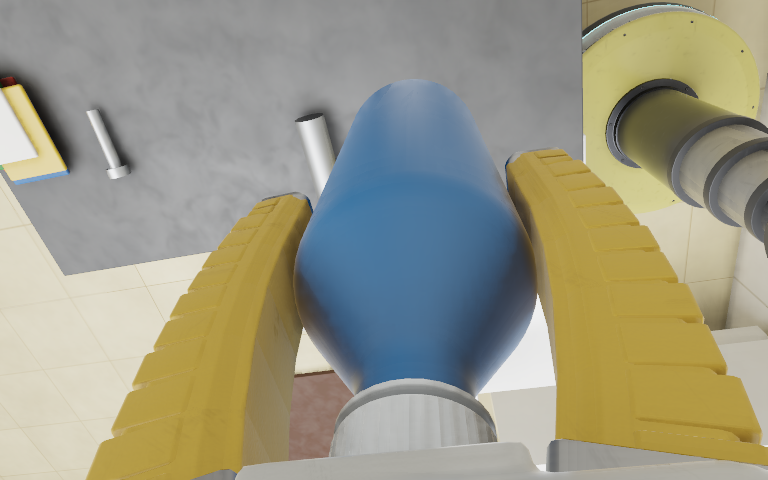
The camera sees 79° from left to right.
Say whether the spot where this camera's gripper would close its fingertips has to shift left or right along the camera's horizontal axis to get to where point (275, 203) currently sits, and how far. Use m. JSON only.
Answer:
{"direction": "left", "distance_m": 0.047}

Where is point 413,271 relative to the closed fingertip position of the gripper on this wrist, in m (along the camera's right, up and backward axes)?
(-0.003, -0.017, 0.063)

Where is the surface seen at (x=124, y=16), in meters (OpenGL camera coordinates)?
(-0.244, 0.210, -0.438)

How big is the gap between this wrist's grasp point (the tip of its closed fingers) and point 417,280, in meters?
0.067

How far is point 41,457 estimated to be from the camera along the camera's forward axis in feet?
7.006

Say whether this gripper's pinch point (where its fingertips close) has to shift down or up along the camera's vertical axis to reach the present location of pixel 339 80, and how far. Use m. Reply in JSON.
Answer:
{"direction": "up", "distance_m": 0.146}

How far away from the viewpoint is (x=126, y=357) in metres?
1.810

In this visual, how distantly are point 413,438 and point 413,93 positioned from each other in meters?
0.170

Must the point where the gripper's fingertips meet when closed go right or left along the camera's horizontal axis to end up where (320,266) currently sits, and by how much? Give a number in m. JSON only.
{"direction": "left", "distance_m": 0.026}

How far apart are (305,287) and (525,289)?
0.058 metres

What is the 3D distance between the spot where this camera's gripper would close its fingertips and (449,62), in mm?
321

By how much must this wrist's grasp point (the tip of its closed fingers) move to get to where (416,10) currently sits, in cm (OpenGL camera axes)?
(2.0, 19.8, -25.5)

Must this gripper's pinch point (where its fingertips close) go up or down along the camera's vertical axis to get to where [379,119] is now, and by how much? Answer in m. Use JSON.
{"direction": "up", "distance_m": 0.037}

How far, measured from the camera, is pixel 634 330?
0.074m

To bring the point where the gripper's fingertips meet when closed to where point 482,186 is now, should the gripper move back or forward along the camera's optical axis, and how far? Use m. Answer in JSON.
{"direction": "back", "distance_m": 0.043}

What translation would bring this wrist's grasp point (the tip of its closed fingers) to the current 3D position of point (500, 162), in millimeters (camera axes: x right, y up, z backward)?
(112, 71, -318)

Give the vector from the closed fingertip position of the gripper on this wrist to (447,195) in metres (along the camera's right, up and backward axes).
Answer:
(0.006, 0.001, 0.052)

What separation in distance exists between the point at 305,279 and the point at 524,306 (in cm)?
5.8

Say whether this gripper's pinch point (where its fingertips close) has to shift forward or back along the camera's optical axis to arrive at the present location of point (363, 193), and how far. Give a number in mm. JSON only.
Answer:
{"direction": "back", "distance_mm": 48}

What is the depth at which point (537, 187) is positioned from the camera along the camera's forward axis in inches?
5.17
